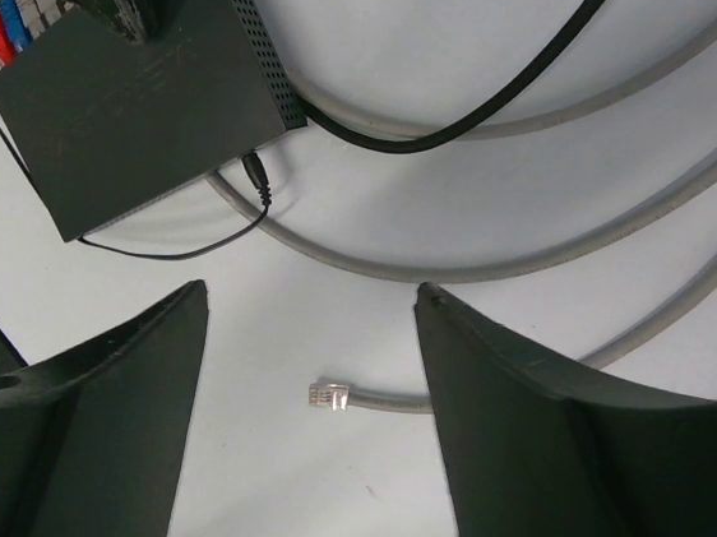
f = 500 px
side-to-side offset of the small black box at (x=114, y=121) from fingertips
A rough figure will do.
Left by 10 centimetres
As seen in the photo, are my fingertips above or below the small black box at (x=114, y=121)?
Below
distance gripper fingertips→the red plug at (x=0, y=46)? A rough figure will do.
Around 24 centimetres
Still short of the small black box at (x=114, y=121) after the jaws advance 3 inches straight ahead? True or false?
True
